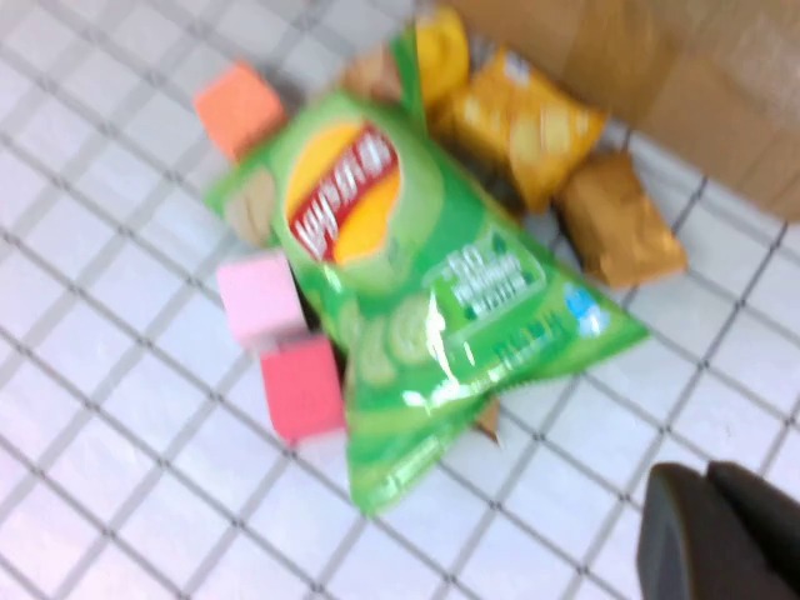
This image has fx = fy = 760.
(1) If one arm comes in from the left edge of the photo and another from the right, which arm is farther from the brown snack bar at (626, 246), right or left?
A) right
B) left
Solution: B
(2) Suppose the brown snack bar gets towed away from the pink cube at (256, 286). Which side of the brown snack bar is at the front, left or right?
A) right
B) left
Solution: A
